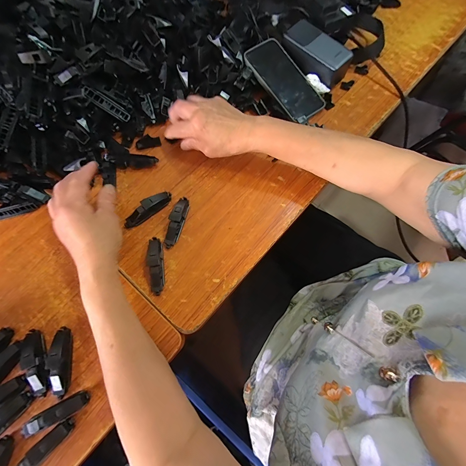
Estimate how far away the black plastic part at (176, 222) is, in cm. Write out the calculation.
Opposite edges: (184, 197), (167, 248)
True size parallel to the image plane ≈ 8.1 cm
Apparent size = sqrt((184 - 167)^2 + (248 - 197)^2) = 54 px
Focal length ≈ 250 px
Distance from the camera = focal length * true size / apparent size = 250 * 8.1 / 54 = 37.5 cm
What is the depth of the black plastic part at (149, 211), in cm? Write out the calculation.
Opposite edges: (124, 225), (170, 192)
True size parallel to the image plane ≈ 8.5 cm
Apparent size = sqrt((170 - 124)^2 + (225 - 192)^2) = 57 px
Distance from the camera = focal length * true size / apparent size = 250 * 8.5 / 57 = 37.3 cm
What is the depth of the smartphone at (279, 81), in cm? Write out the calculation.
Opposite edges: (255, 46), (311, 117)
True size parallel to the image plane ≈ 16.6 cm
Apparent size = sqrt((311 - 255)^2 + (117 - 46)^2) = 90 px
Distance from the camera = focal length * true size / apparent size = 250 * 16.6 / 90 = 46.1 cm
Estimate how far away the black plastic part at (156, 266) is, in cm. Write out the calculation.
Opposite edges: (153, 237), (157, 295)
True size parallel to the image plane ≈ 8.2 cm
Apparent size = sqrt((157 - 153)^2 + (295 - 237)^2) = 58 px
Distance from the camera = focal length * true size / apparent size = 250 * 8.2 / 58 = 35.3 cm
